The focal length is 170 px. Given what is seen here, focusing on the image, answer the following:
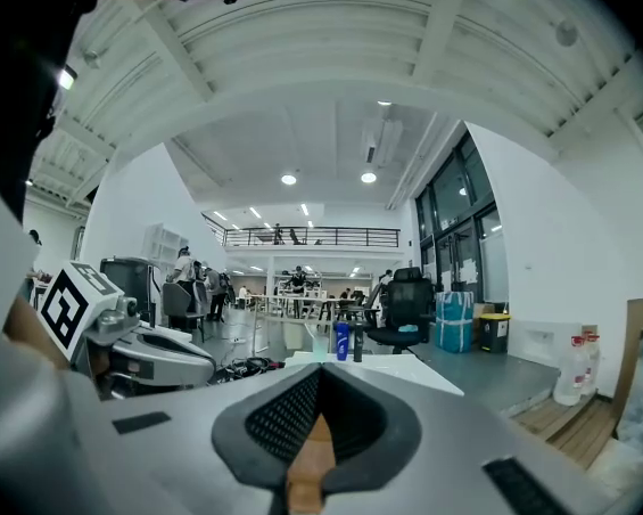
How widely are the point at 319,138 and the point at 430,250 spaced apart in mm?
4912

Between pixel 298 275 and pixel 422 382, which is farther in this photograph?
pixel 298 275

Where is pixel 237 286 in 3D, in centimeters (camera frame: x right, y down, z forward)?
(-379.4, 124.7, 721.6)

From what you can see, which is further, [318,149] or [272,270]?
[272,270]

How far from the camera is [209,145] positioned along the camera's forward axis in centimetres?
464.7

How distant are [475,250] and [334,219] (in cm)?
527.0

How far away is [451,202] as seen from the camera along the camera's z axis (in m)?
3.918

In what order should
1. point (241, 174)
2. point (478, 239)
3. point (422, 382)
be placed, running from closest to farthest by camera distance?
point (422, 382) < point (478, 239) < point (241, 174)

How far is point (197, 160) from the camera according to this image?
506.1 centimetres

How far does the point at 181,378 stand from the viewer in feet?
0.374

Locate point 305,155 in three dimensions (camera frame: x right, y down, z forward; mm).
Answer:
(-549, -3502, 5530)

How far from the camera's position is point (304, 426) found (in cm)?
7.2

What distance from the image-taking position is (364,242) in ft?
22.372

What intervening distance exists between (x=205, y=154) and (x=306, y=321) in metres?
6.503

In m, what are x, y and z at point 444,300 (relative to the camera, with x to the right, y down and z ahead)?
(1.843, 0.601, 2.184)

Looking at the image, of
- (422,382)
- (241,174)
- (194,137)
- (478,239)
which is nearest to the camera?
(422,382)

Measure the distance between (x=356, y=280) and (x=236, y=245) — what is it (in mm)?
5495

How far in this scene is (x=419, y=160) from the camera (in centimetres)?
442.3

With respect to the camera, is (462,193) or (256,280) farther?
(256,280)

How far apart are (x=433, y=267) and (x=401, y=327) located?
3.970 m

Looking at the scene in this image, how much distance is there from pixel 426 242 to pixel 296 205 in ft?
17.881

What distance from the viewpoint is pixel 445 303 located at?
215.4 centimetres

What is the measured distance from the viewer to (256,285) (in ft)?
23.388
